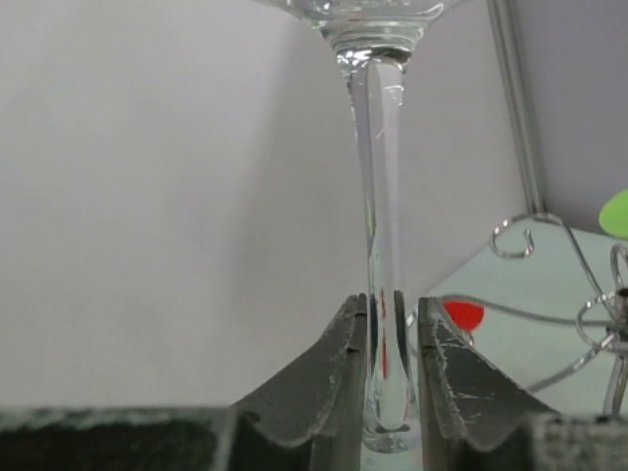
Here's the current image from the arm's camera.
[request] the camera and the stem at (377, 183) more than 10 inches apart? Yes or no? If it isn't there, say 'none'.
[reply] no
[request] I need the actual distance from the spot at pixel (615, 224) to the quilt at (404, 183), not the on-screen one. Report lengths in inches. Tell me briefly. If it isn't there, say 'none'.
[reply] none
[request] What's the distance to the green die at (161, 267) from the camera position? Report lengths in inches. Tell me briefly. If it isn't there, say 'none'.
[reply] none
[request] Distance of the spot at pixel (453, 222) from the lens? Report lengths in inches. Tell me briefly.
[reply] Its depth is about 38.2 inches.
